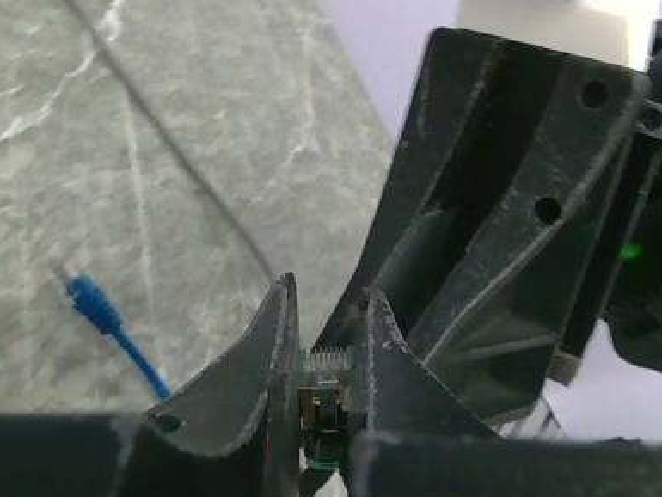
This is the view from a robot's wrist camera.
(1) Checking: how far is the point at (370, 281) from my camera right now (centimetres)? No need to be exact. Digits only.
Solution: 17
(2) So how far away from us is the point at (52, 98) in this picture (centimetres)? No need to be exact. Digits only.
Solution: 40
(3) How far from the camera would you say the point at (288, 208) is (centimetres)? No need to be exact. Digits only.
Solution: 54
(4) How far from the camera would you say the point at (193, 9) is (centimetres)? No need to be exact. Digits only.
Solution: 56
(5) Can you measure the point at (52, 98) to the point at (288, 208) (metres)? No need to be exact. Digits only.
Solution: 0.20
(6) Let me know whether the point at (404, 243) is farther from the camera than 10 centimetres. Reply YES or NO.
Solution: YES.
